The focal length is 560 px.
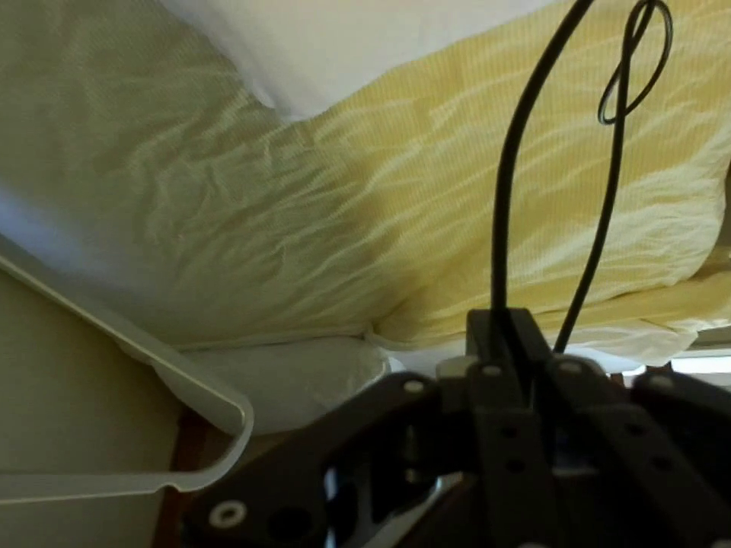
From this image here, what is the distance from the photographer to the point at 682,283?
1.126 m

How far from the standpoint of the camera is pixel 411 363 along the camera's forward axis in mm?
1521

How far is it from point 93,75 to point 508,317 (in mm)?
816

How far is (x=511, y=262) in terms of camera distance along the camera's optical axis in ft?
3.407

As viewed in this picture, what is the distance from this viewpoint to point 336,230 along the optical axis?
1087 millimetres

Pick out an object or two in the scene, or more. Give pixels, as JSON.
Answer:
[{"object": "black cable", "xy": [501, 205]}]

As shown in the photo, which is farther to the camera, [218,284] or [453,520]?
[218,284]

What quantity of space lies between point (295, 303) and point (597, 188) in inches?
29.46

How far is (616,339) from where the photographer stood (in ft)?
3.981

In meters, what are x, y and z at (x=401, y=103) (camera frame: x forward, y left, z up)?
(0.782, -0.052, 0.239)

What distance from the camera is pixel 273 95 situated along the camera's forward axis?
2.063ft

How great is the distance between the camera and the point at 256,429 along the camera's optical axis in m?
1.748

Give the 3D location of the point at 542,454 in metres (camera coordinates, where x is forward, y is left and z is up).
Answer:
(0.090, -0.029, -0.030)

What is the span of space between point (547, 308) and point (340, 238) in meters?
0.453

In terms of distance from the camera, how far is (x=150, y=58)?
2.506 feet

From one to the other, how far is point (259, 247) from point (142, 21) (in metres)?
0.527

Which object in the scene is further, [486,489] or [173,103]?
[173,103]

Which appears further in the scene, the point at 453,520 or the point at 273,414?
the point at 273,414
